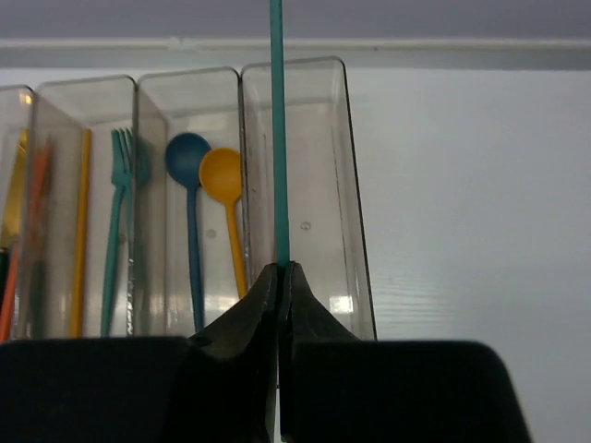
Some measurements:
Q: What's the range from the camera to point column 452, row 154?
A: Roughly 31.3 cm
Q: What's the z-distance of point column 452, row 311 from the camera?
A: Roughly 28.5 cm
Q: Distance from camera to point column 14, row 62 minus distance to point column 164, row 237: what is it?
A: Roughly 5.0 cm
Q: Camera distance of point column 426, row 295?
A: Roughly 28.8 cm
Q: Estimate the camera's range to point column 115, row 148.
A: Roughly 31.6 cm
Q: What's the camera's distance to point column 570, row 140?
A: Roughly 31.1 cm
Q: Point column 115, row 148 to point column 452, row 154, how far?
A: Roughly 29.1 cm
